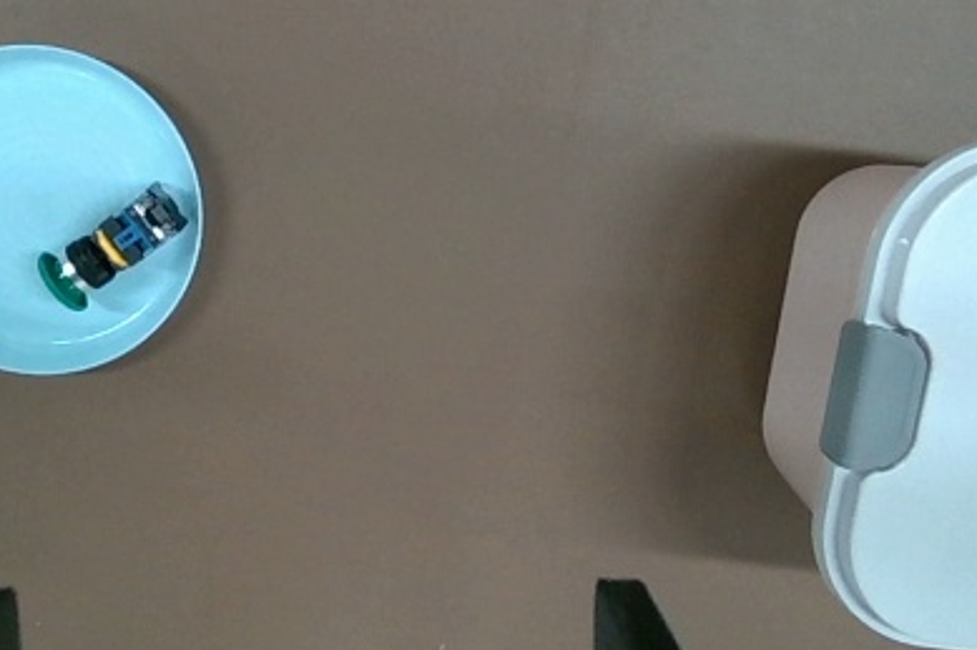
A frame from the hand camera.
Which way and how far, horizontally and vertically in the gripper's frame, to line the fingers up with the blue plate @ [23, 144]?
left 18.8 centimeters; up 7.8 centimeters

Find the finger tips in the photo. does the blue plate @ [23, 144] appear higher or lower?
higher

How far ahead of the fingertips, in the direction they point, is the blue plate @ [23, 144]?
roughly 39.0 centimeters

